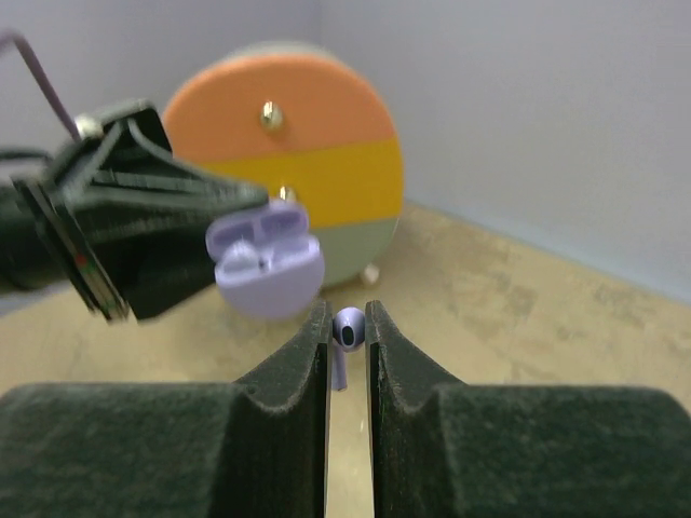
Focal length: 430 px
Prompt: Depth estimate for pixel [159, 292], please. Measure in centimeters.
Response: 20.3 centimeters

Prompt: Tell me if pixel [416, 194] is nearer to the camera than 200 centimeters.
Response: yes

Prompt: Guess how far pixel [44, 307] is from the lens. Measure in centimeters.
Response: 52.0 centimeters

